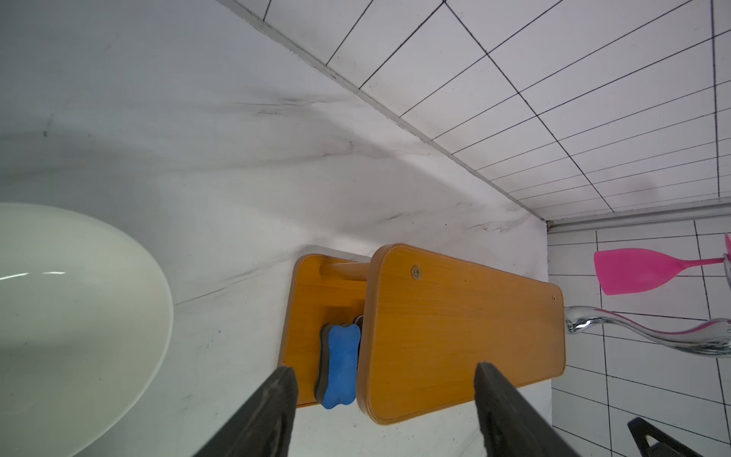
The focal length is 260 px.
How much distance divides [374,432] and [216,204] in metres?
0.287

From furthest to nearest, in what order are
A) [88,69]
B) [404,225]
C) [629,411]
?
[629,411], [404,225], [88,69]

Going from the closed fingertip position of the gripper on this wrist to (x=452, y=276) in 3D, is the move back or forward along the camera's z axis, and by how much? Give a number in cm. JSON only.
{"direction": "forward", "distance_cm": 9.2}

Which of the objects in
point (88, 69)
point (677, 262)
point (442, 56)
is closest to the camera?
point (88, 69)

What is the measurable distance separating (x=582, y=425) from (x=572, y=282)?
12.34 inches

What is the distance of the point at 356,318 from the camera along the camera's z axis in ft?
0.932

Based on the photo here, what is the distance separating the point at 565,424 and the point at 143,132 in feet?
3.041

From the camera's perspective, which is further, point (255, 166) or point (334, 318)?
point (334, 318)

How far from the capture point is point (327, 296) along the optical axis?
0.893 feet

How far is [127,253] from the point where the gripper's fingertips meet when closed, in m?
0.158

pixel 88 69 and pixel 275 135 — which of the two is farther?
pixel 275 135

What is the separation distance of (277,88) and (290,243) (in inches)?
6.17

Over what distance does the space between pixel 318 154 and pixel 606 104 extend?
382 millimetres

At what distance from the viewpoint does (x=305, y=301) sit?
25.7 centimetres

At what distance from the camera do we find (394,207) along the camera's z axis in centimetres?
36.1

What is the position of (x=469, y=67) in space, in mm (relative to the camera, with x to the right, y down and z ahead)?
(110, -185, 311)

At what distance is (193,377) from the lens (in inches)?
7.96

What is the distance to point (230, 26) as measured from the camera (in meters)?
0.253

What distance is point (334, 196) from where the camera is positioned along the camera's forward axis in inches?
11.90

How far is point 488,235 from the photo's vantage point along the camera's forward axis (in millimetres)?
506

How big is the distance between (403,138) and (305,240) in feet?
0.708

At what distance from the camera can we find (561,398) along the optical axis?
25.33 inches

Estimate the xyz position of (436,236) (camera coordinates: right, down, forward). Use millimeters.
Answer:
(93, 10, 409)

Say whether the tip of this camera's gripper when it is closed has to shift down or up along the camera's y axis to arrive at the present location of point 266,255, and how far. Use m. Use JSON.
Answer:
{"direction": "up", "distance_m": 0.027}

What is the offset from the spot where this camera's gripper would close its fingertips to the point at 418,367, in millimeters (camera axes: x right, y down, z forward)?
(25, 29, 63)

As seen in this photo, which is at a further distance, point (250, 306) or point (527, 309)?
point (527, 309)

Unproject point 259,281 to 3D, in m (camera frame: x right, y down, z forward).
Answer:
(-0.111, 0.045, 0.240)
